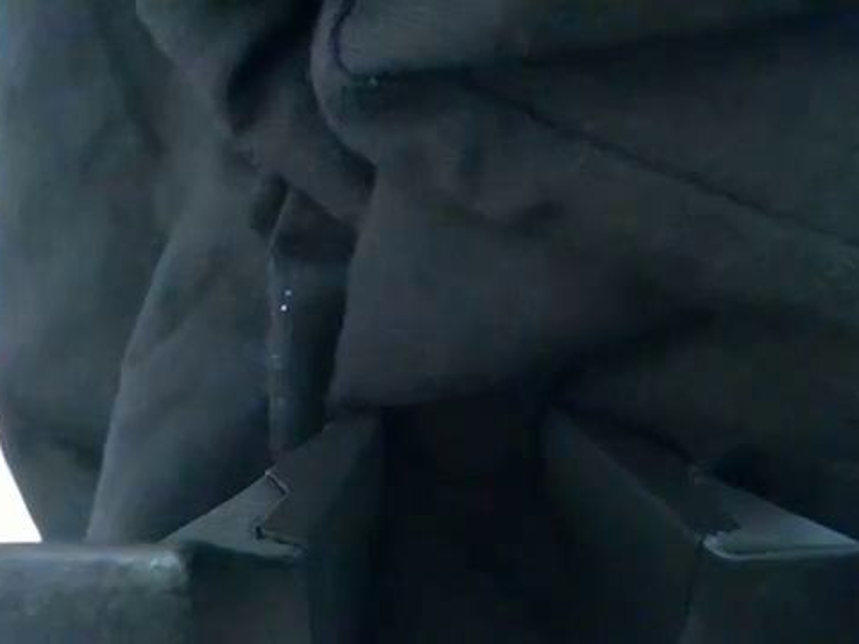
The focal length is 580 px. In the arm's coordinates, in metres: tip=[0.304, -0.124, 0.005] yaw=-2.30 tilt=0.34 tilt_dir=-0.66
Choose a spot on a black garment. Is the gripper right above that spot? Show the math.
Black garment: at (450, 215)
Spot straight below the gripper: (466, 428)
Error right in the image ≈ -0.004 m
Error up in the image ≈ 0.034 m
Image right, in the arm's axes = (cos(yaw), sin(yaw)) = (cos(-2.30), sin(-2.30)) = (-0.666, -0.746)
Image up, in the arm's axes = (-sin(yaw), cos(yaw)) = (0.746, -0.666)
Move = error right × image right + error up × image up = -0.004 × (-0.666, -0.746) + 0.034 × (0.746, -0.666) = (0.028, -0.020) m
Goal = tip + move = (0.304, -0.124) + (0.028, -0.020) = (0.332, -0.144) m
Length of the move = √(0.028² + (-0.020)²) = 0.034 m
Lined up (within 0.02 m)? 0.034 ≥ 0.02, so no
